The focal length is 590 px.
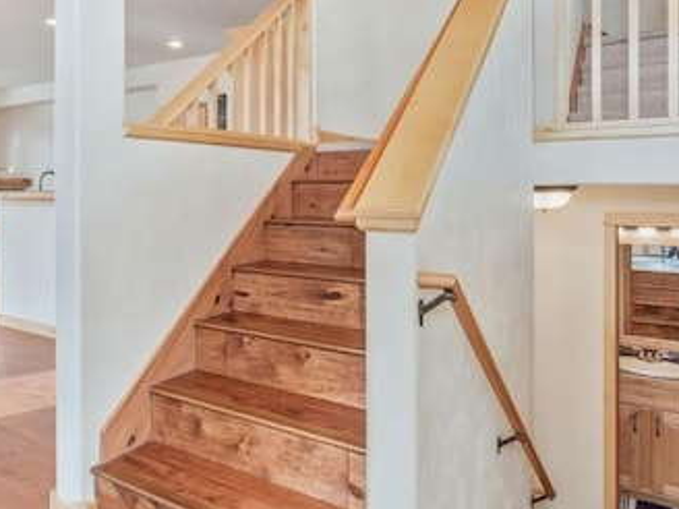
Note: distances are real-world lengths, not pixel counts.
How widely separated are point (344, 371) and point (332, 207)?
1.08 m

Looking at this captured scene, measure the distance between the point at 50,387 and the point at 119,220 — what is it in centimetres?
178

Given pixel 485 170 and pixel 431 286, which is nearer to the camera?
pixel 431 286

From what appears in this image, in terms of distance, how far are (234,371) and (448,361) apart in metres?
1.06

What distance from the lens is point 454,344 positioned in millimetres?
1826

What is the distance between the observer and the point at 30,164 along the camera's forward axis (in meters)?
9.45

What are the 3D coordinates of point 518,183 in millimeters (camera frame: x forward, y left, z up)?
(2539, -713, 303)

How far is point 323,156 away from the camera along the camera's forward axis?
3.43 metres

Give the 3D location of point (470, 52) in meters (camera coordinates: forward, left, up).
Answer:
(1.88, -0.40, 0.63)

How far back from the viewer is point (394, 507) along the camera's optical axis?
1.55 m

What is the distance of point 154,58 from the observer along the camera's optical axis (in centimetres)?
734

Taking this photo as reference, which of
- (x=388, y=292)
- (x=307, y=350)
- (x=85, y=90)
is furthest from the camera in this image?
(x=307, y=350)

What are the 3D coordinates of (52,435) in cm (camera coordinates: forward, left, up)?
(280, 139, -87)

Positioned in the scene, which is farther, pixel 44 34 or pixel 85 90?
pixel 44 34

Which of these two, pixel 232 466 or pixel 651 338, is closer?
pixel 232 466

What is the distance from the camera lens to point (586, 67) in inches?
187

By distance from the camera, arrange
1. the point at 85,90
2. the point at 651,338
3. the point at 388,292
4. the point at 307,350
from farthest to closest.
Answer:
1. the point at 651,338
2. the point at 307,350
3. the point at 85,90
4. the point at 388,292

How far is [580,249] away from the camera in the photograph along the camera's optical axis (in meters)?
3.91

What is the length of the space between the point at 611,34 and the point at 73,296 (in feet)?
18.0

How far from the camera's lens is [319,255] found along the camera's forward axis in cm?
293

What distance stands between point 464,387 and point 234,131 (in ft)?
5.32

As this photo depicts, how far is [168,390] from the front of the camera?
2.32 meters

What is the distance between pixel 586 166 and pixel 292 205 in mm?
1415
